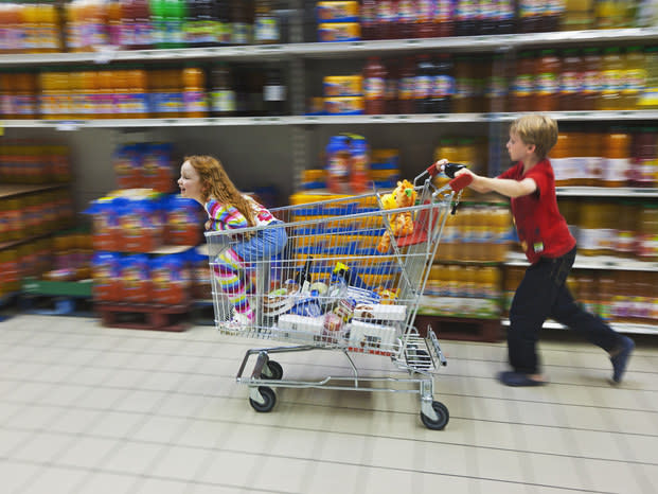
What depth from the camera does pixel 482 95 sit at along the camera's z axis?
365 centimetres

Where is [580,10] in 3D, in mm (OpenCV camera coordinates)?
(1496, -1410, 3376)

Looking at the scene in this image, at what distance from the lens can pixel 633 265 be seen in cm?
348

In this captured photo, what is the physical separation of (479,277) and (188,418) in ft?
6.43

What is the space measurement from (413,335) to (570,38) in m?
1.93

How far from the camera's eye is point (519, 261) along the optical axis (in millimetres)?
3664

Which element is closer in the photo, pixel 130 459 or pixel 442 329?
pixel 130 459

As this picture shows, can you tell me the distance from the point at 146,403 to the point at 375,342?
4.19 ft

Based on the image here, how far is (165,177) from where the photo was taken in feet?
13.6

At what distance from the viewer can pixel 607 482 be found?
89.4 inches

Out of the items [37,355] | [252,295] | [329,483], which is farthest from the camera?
[37,355]

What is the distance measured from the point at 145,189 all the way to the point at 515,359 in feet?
9.06

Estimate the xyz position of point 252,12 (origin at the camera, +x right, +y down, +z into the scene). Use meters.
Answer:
(-0.51, -1.58, 3.84)

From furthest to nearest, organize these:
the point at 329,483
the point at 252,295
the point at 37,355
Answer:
the point at 37,355 → the point at 252,295 → the point at 329,483

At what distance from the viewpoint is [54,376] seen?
10.9ft

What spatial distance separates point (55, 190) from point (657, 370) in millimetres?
4604

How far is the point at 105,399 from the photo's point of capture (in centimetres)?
305

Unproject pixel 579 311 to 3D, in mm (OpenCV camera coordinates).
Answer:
(1379, 354, 3126)

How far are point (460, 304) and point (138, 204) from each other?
2.24 m

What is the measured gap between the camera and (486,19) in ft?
11.3

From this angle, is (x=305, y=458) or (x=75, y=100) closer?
(x=305, y=458)

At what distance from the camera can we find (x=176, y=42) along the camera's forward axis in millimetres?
3852

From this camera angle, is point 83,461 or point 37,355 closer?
point 83,461
